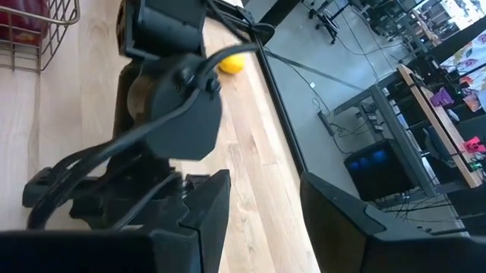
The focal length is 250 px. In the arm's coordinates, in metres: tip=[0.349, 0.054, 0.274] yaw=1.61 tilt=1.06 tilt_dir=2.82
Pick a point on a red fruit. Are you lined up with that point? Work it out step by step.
Red fruit: at (20, 35)
Spot straight below the gripper: (130, 258)
Offset right in the image: about -0.209 m
Offset up in the image: about 0.241 m
Image right, in the arm's axes = (cos(yaw), sin(yaw)) = (cos(1.61), sin(1.61)) = (-0.039, 0.999)
Image up, in the arm's axes = (-sin(yaw), cos(yaw)) = (-0.999, -0.039)
Move = offset right * image right + offset up * image up = -0.209 * (-0.039, 0.999) + 0.241 * (-0.999, -0.039) = (-0.233, -0.218) m
Goal = tip + move = (0.349, 0.054) + (-0.233, -0.218) = (0.116, -0.164) m
Distance to move = sqrt((-0.233)^2 + (-0.218)^2) = 0.319 m
Lined up (within 0.02 m)? 0.319 >= 0.02, so no
